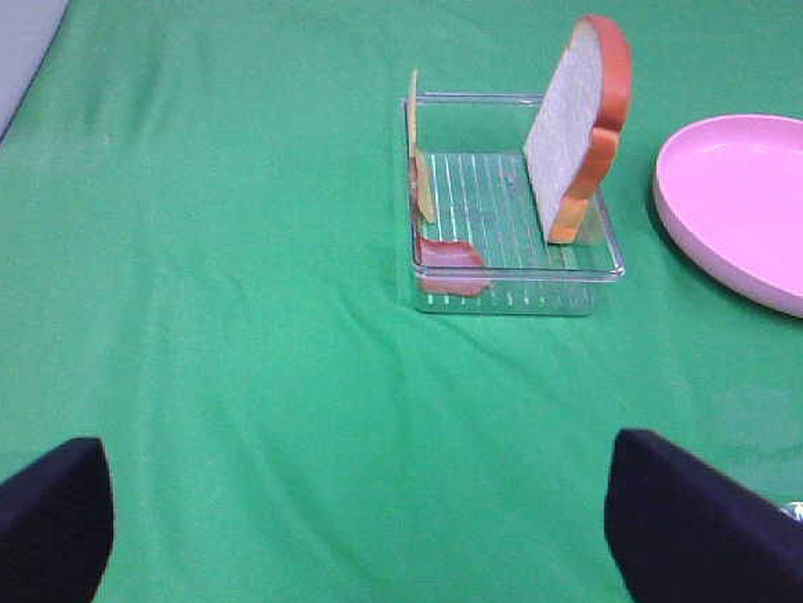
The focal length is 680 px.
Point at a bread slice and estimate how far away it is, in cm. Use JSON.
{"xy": [571, 145], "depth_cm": 46.5}
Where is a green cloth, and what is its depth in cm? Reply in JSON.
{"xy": [358, 477], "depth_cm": 38.5}
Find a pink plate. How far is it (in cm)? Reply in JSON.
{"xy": [727, 183], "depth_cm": 55.2}
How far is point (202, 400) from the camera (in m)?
0.415
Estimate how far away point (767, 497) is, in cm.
38.5
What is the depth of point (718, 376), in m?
0.436
